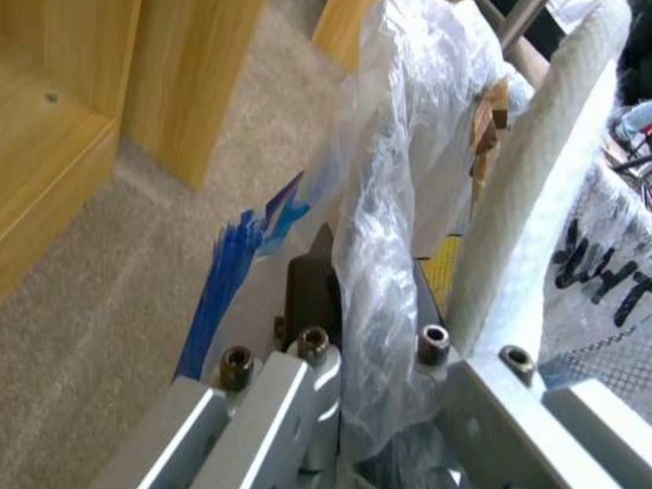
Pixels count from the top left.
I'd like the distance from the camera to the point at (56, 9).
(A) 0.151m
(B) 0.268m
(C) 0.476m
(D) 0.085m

C

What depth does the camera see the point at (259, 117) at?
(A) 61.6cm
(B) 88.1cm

B

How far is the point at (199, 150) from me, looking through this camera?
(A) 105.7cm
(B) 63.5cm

B

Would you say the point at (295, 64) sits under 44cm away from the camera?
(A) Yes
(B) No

B

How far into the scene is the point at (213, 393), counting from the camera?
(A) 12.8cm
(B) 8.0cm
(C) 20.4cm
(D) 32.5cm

B

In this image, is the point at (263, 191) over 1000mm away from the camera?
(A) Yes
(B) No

B

